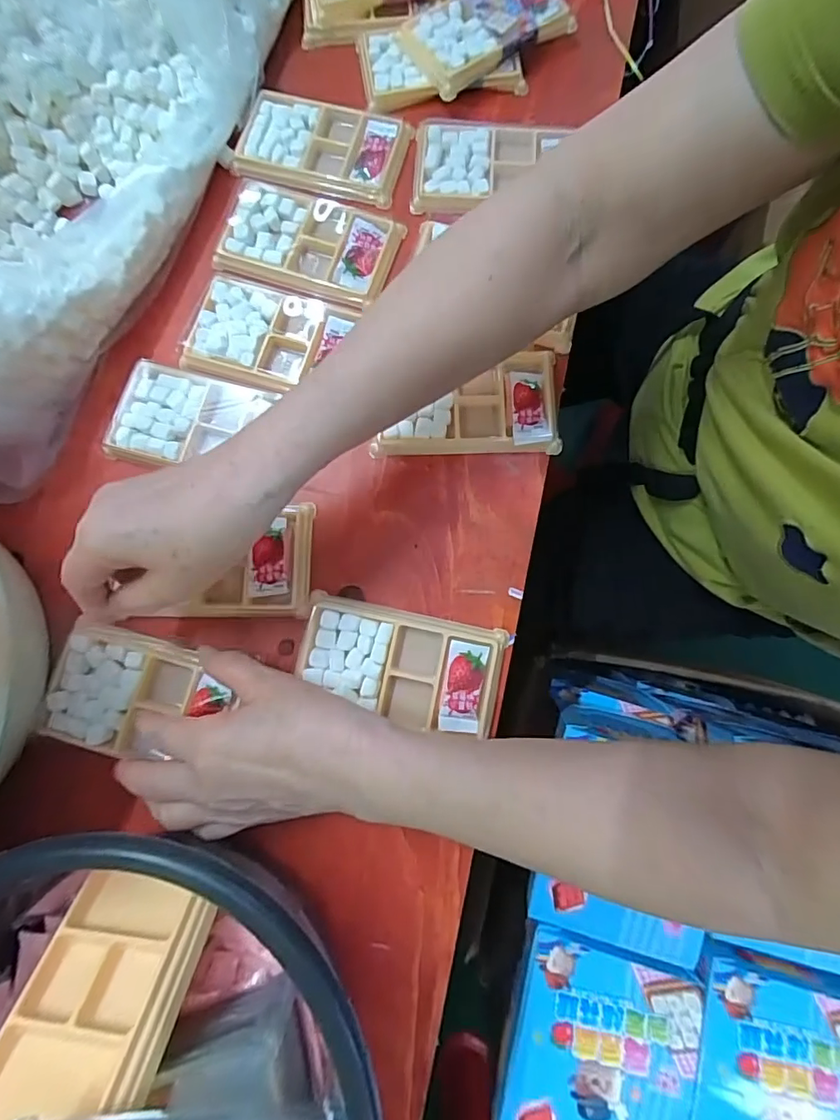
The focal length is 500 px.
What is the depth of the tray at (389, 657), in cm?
33.7
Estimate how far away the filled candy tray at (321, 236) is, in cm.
39.6
